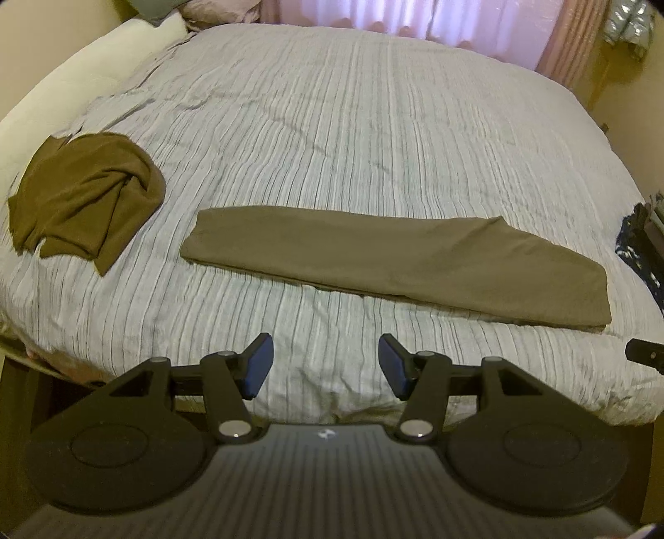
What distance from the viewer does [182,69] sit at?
0.819 metres

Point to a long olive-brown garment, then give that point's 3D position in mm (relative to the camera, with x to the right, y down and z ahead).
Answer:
(398, 261), at (113, -6, 489)

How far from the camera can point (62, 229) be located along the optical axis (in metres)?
0.400

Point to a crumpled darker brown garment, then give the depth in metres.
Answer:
(83, 191), 0.423 metres

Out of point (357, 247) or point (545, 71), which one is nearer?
point (357, 247)

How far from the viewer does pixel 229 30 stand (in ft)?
3.436

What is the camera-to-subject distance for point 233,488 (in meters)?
0.042

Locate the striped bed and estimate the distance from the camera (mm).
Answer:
(332, 124), 697 mm

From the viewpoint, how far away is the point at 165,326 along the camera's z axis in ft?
1.359

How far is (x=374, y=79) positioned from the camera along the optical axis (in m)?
0.834

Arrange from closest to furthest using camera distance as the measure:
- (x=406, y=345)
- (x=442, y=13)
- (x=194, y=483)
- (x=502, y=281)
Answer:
(x=194, y=483), (x=406, y=345), (x=502, y=281), (x=442, y=13)

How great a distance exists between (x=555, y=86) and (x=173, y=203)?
168.8 centimetres

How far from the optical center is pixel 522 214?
23.41 inches

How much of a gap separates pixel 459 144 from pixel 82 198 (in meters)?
0.849

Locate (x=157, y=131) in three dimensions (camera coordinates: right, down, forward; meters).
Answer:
(-0.397, -0.313, 0.594)

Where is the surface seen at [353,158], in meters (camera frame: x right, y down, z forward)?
(0.057, -0.232, 0.641)

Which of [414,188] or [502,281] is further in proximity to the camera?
[414,188]

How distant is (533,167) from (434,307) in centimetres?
57.0

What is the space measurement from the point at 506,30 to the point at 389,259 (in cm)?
190.7

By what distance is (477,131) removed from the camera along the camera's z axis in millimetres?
740
